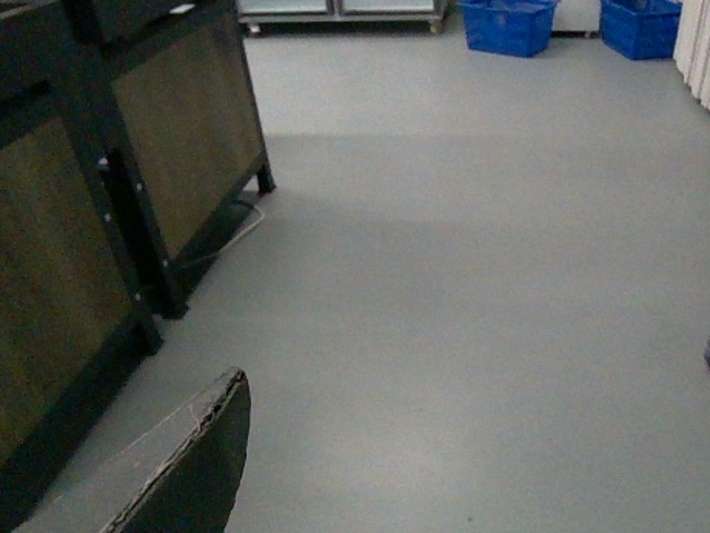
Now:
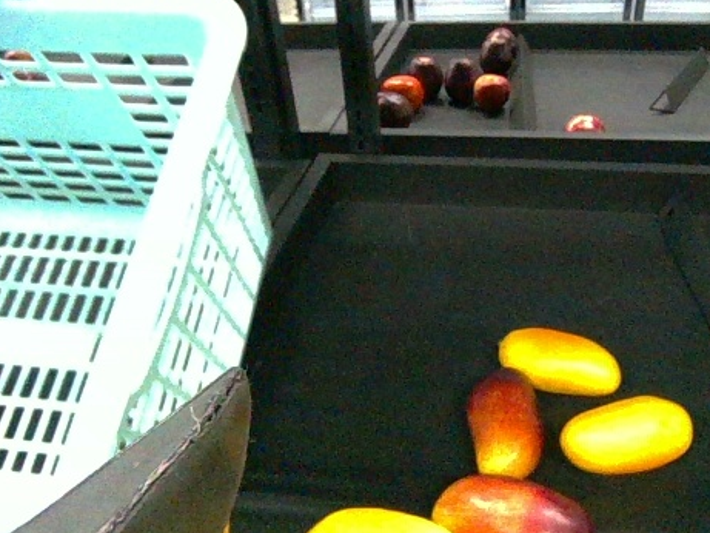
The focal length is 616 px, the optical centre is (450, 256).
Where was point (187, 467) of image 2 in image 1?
on the gripper
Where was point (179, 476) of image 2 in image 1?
on the gripper
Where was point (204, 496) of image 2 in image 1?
on the gripper
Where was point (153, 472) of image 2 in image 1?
on the gripper
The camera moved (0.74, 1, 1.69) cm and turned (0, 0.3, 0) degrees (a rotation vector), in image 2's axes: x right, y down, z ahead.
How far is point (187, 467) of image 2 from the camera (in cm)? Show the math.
Match in image 1: it moves with the camera, so can't triangulate
Estimated depth ≈ 8.0 cm
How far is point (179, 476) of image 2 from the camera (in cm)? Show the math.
Match in image 1: it moves with the camera, so can't triangulate
Estimated depth ≈ 7.8 cm
